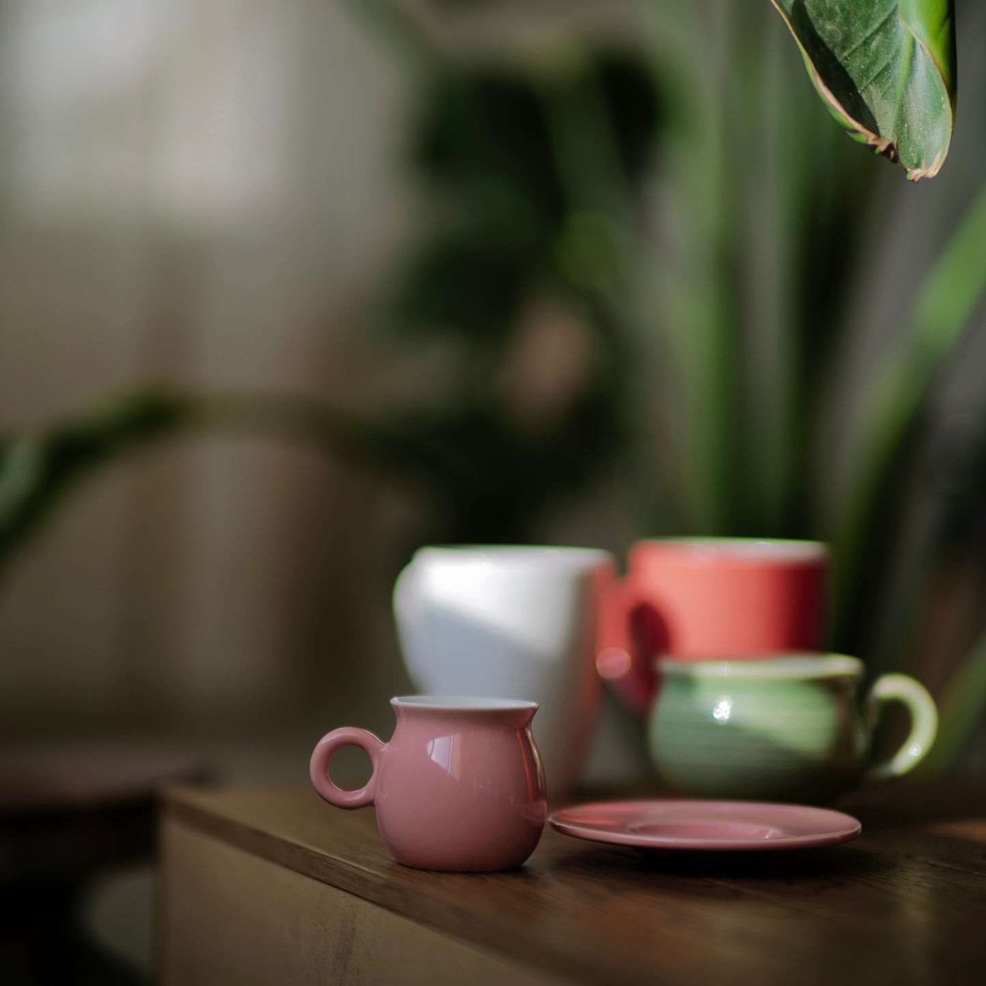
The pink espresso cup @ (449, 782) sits 25.7 in from the camera.
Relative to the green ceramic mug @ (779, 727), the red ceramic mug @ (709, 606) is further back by 5.0 in.
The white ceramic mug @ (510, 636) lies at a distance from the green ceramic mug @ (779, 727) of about 5.1 in.
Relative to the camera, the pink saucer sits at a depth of 27.8 in.
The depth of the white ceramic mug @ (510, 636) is 32.2 in.
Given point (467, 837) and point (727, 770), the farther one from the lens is point (727, 770).
